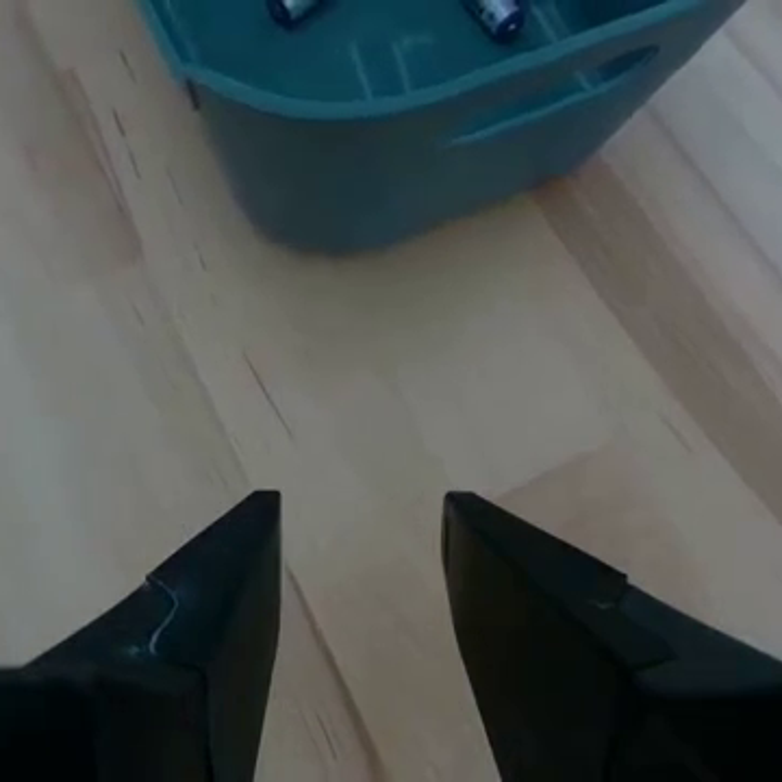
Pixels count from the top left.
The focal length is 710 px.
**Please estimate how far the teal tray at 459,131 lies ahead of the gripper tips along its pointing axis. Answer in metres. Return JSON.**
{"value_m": 0.059}

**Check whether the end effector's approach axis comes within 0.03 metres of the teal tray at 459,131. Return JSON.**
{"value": false}

